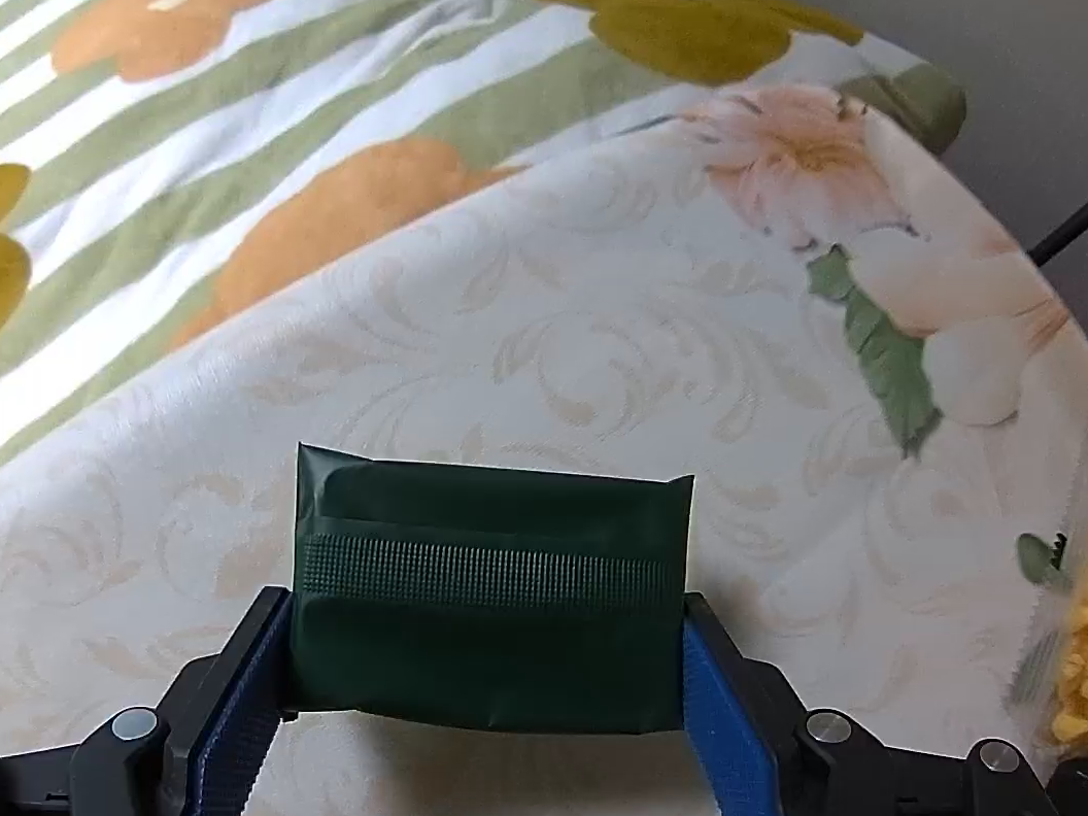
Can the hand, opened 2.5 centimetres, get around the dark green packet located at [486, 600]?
No
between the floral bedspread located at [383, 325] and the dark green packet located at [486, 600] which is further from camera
The floral bedspread
